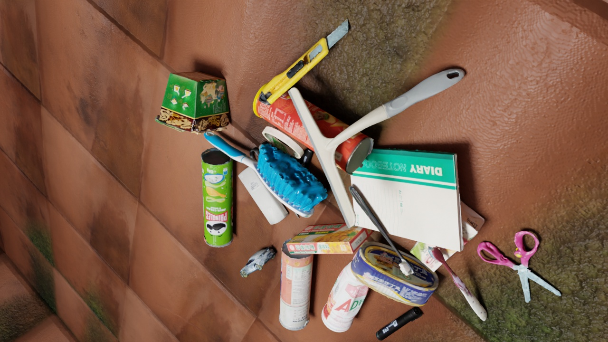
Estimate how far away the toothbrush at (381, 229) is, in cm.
73.9
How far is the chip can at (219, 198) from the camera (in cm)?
100.2
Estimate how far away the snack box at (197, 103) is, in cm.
88.7
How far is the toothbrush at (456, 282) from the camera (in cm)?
70.5
